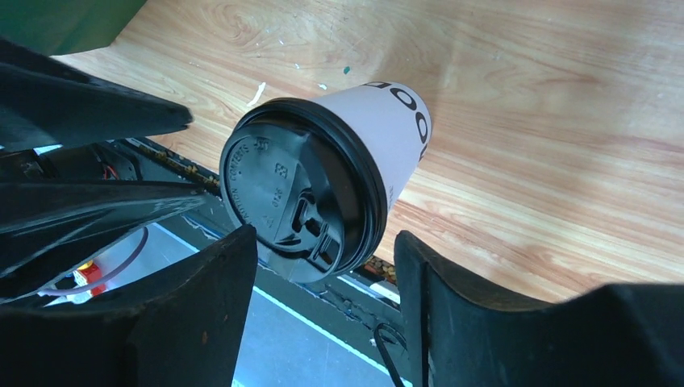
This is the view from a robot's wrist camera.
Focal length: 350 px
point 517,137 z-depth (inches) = 8
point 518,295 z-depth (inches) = 3
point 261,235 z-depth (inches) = 7
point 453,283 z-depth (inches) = 3
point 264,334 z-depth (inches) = 20
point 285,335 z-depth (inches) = 19
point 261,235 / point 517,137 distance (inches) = 6
